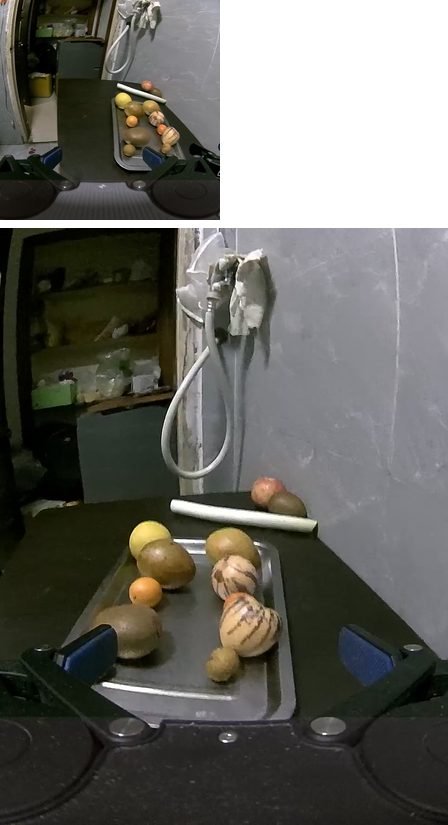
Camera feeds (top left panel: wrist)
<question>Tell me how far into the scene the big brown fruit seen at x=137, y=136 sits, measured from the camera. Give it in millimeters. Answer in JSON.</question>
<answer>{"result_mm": 295}</answer>
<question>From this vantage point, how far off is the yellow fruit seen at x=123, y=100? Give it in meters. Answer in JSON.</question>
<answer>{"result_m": 0.431}</answer>
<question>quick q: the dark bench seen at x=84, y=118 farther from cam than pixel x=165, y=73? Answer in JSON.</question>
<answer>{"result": false}</answer>
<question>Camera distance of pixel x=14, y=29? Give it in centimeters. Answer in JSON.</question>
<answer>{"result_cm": 52.7}</answer>
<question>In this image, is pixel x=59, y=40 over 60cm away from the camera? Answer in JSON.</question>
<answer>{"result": true}</answer>
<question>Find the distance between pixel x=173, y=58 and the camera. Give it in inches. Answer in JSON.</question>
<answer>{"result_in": 20.3}</answer>
